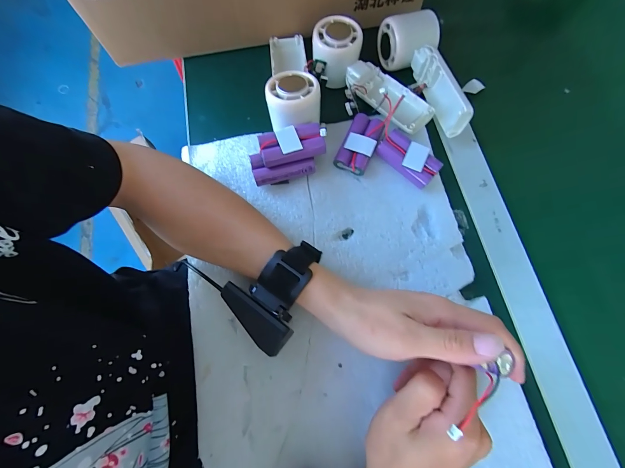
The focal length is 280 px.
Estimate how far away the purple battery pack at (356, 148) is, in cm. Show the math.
Edges: (377, 115), (349, 171)
Real span ≈ 6.9 cm
Span in pixels = √((377 - 349)² + (171 - 115)²) = 63 px
Depth = focal length × real span / span in pixels = 280 × 6.9 / 63 = 30.7 cm
